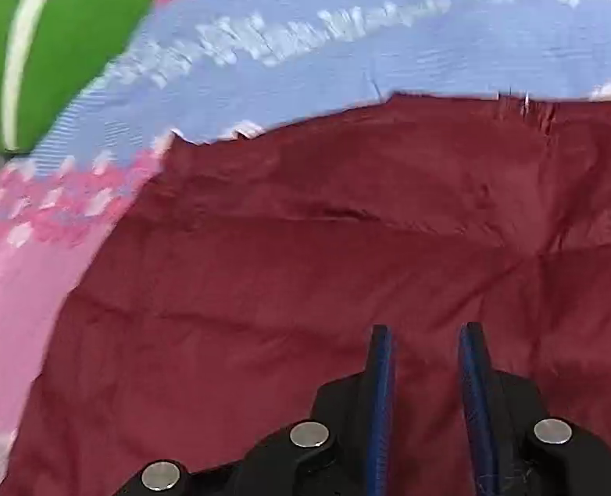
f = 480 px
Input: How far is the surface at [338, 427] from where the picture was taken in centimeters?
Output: 8.6
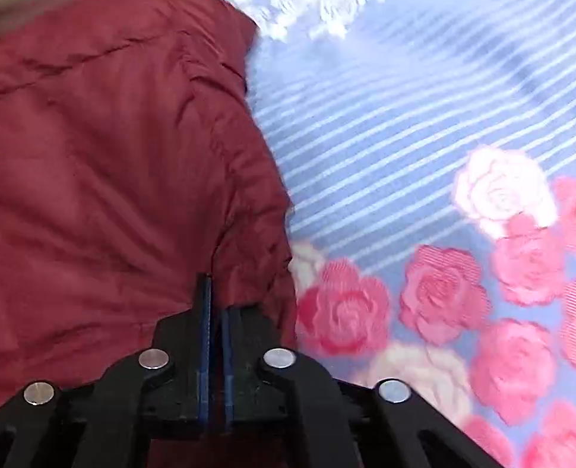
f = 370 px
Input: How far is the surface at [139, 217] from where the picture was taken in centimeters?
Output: 13.0
